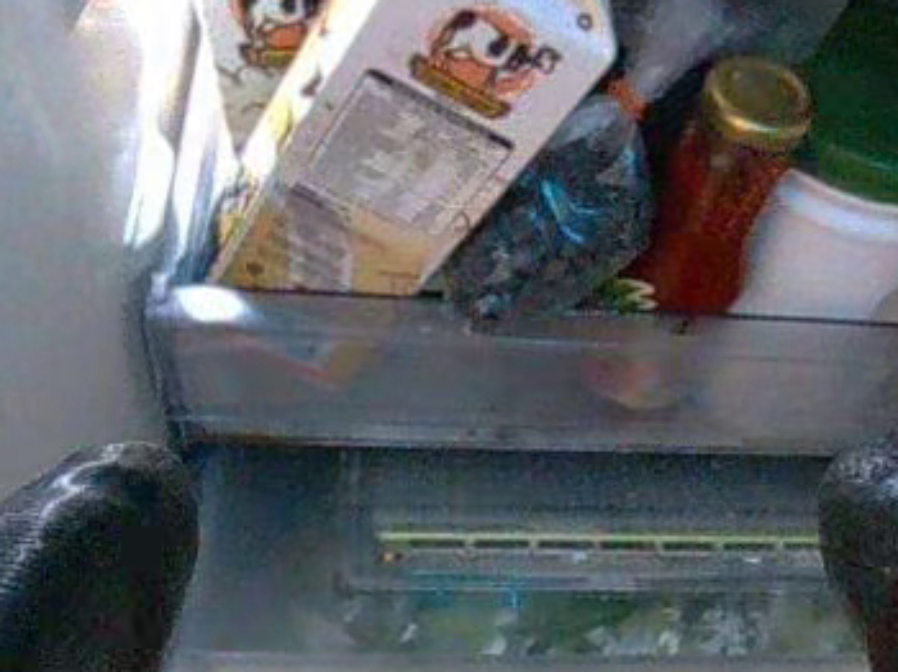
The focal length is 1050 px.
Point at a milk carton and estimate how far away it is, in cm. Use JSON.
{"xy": [398, 70], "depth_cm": 30.2}
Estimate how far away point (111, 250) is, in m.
0.351
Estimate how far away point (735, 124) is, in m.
0.333
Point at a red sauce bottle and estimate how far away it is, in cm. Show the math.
Location: (722, 173)
Endpoints: (671, 310), (772, 63)
Span in the image = √((772 − 671)² + (310 − 63)²) = 267 px
Physical span ≈ 9.5 cm
Distance from the camera = focal length × physical span ÷ span in the image = 1050 × 9.5 ÷ 267 = 37.4 cm
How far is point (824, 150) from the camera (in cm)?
35.6
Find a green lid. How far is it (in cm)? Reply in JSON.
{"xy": [886, 191], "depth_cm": 36.0}
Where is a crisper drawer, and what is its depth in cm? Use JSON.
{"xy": [601, 588], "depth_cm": 46.3}
